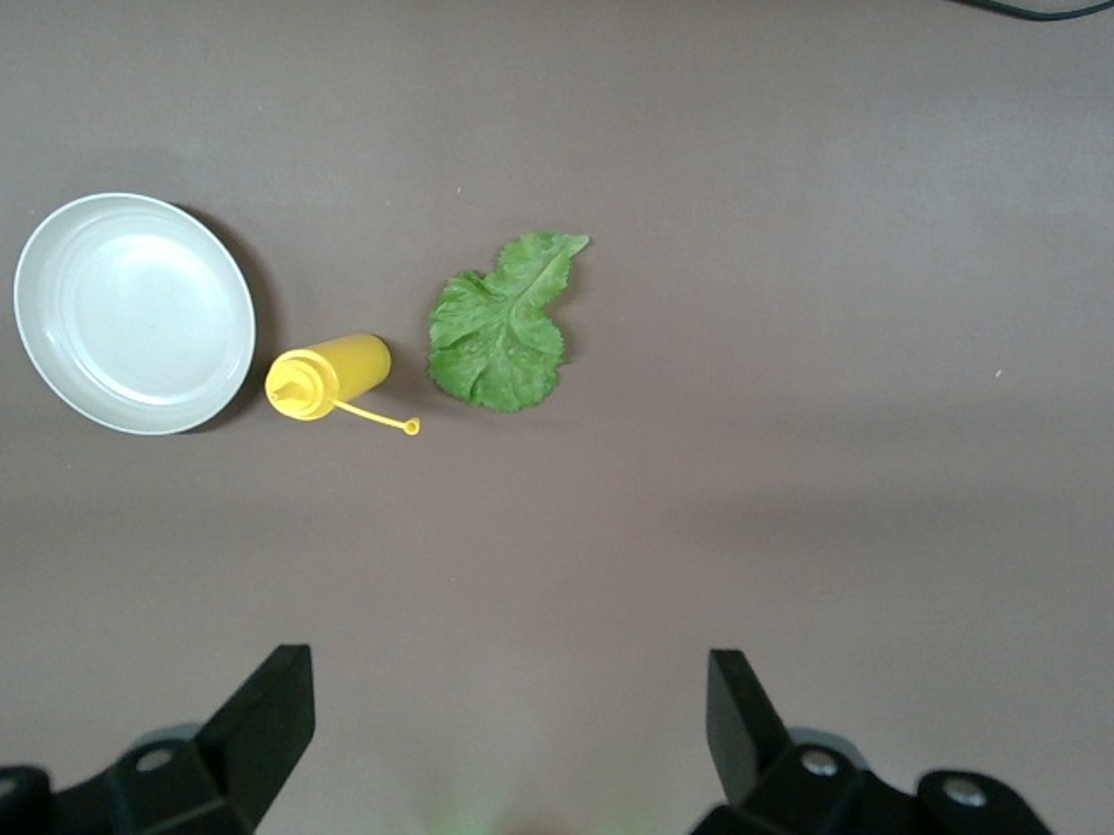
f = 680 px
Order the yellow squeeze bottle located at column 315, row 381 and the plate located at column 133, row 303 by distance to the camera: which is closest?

the yellow squeeze bottle

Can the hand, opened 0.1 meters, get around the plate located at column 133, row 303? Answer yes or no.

no

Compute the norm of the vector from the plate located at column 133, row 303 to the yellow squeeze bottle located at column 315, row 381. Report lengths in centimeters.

25.3 centimeters

